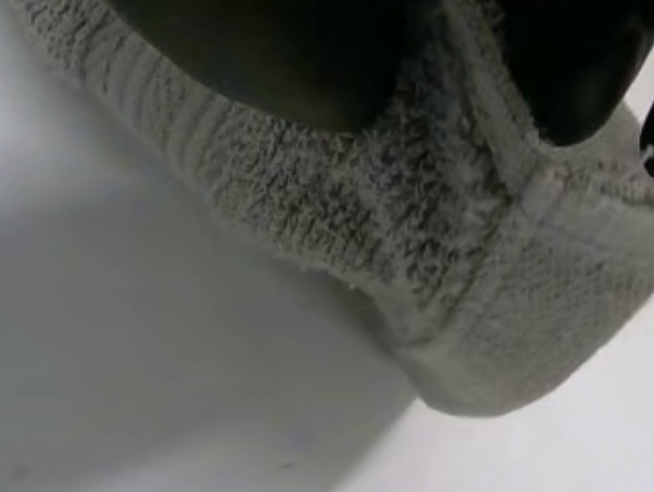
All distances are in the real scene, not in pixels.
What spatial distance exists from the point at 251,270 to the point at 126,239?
3.5cm

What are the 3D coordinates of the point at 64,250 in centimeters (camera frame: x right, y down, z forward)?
(-6.0, 0.1, 19.8)

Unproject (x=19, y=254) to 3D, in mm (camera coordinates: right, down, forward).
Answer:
(-67, 1, 191)

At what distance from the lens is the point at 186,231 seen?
0.22 meters

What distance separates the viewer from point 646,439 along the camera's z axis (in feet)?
1.02

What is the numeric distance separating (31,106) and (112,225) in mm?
35

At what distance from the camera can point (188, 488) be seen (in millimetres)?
193

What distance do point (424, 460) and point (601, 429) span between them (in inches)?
3.69

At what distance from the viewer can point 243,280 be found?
22.5 centimetres

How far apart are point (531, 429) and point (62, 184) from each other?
6.57 inches

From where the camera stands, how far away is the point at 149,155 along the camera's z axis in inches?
8.76

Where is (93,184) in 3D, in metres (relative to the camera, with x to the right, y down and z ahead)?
(-0.057, -0.015, 0.209)

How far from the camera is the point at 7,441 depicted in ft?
0.57

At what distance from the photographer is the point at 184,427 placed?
0.20 m

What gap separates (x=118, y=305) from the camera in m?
0.20

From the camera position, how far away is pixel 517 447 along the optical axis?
0.866 ft
